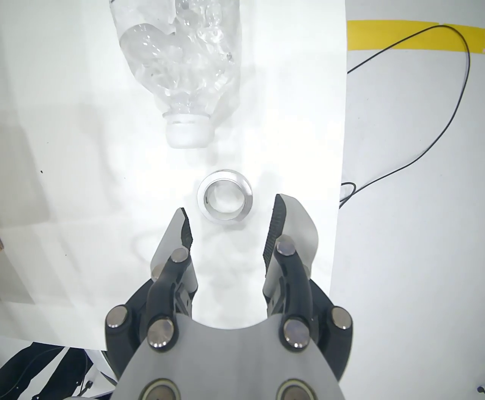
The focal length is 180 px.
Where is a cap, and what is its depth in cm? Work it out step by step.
Position in the image: (187, 132)
Edges: (189, 114), (189, 148)
Span in the image = 148 - 114 = 34 px
Actual span ~ 2.1 cm
Distance from the camera = focal length * actual span / span in the image = 180 * 2.1 / 34 = 11.1 cm
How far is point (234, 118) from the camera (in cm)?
15.2
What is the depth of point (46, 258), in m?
0.21
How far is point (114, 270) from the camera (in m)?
0.21
